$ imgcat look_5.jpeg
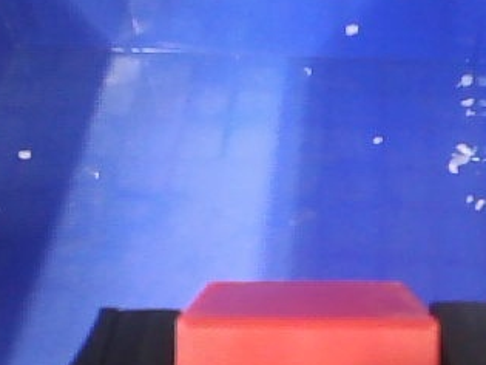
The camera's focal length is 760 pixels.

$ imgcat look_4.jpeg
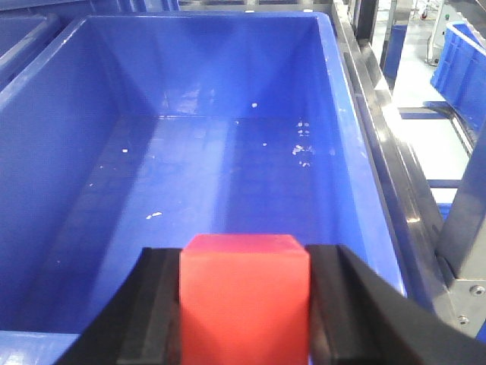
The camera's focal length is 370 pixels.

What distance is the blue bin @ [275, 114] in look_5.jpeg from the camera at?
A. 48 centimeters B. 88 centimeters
A. 48 centimeters
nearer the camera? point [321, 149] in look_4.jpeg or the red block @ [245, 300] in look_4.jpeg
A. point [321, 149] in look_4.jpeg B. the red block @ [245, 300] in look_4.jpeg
B. the red block @ [245, 300] in look_4.jpeg
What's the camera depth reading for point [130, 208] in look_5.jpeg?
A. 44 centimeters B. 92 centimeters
A. 44 centimeters
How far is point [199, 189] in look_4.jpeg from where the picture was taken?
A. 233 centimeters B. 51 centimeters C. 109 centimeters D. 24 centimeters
B. 51 centimeters
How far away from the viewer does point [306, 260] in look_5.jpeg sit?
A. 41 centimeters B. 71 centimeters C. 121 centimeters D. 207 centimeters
A. 41 centimeters
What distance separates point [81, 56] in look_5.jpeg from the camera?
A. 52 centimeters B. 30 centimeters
A. 52 centimeters
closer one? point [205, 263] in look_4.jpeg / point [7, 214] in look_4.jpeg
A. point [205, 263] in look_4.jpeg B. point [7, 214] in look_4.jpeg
A. point [205, 263] in look_4.jpeg
